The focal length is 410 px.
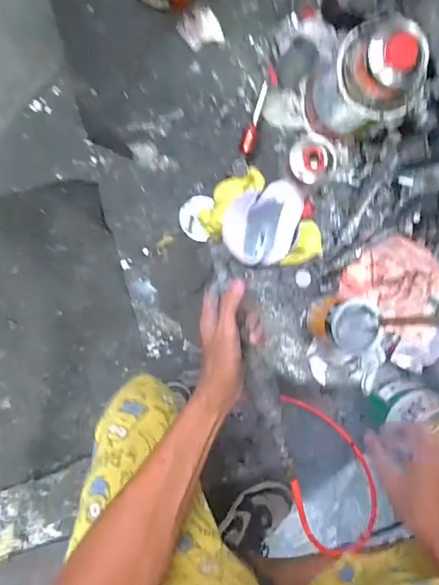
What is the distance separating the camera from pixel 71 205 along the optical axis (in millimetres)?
870

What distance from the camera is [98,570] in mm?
356

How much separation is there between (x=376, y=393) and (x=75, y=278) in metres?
0.714

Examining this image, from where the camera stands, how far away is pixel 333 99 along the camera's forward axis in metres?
0.757

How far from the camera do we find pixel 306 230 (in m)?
0.914

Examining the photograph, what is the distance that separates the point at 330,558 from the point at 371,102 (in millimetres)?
740

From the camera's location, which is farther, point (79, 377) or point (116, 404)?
point (79, 377)

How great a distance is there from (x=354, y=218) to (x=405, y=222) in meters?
0.103

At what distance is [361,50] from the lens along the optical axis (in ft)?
2.268

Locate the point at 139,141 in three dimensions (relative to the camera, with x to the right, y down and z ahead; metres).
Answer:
(-0.177, -0.337, 0.874)

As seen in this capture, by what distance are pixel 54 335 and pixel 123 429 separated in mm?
491

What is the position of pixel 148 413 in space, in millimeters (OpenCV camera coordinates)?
(-82, 137, 480)

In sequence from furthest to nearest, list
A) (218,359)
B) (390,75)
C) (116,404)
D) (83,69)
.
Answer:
(83,69) → (390,75) → (116,404) → (218,359)

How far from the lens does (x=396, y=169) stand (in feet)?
2.813

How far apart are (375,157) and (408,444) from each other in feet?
2.074

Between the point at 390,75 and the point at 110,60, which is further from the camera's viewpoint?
the point at 110,60

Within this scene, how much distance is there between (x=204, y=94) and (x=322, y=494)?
0.947m

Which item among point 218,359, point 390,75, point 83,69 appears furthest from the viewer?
point 83,69

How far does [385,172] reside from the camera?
858mm

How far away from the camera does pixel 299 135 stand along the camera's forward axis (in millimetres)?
914

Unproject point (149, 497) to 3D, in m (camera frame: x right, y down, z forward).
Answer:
(-0.065, 0.187, 0.394)

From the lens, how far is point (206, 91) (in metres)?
0.885
